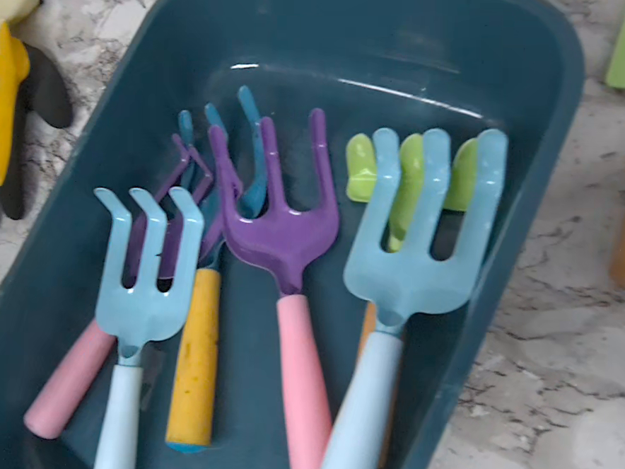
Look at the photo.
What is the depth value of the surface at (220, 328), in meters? 0.294 meters
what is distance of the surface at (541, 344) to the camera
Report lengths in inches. 10.1 inches
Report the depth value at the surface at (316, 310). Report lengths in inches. 11.2 inches
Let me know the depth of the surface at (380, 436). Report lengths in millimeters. 215 millimeters
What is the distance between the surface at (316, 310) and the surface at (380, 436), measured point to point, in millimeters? 87 millimeters
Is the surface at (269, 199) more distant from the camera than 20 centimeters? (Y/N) Y
